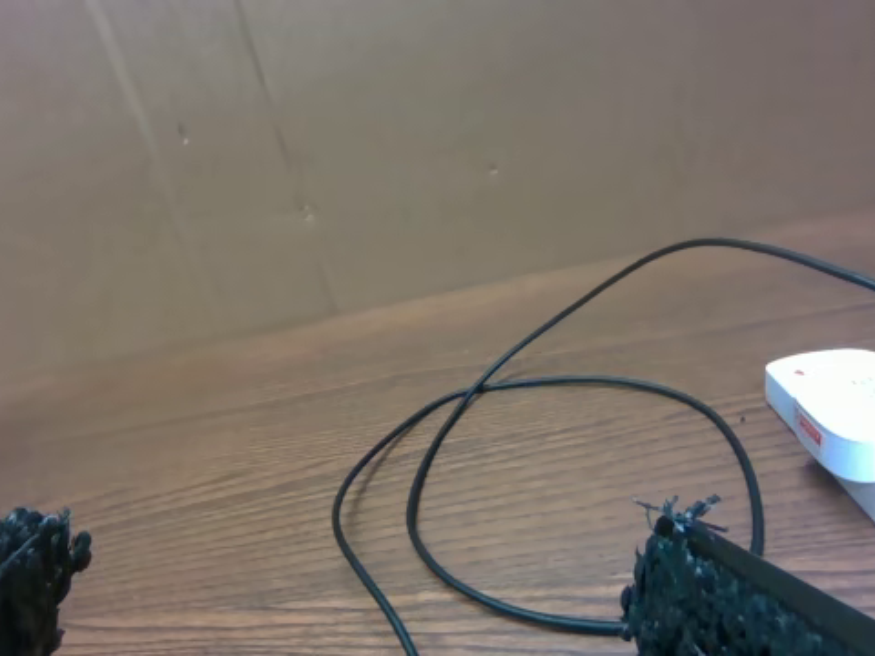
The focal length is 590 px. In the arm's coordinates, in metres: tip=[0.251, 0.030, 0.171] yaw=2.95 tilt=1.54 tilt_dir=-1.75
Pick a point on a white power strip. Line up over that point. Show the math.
White power strip: at (870, 425)
Spot straight below the gripper: below the picture
Gap right in the picture ≈ 0.195 m
Gap up in the picture ≈ 0.145 m
Picture right, in the arm's axes = (cos(yaw), sin(yaw)) = (cos(2.95), sin(2.95)) = (-0.982, 0.190)
Picture up, in the arm's axes = (-sin(yaw), cos(yaw)) = (-0.190, -0.982)
Move = gap right × picture right + gap up × picture up = 0.195 × (-0.982, 0.190) + 0.145 × (-0.190, -0.982) = (-0.219, -0.105) m
New position = tip + move = (0.251, 0.030) + (-0.219, -0.105) = (0.032, -0.075) m
Distance to move = √((-0.219)² + (-0.105)²) = 0.243 m
Already lined up (within 0.02 m)? 0.243 ≥ 0.02, so no
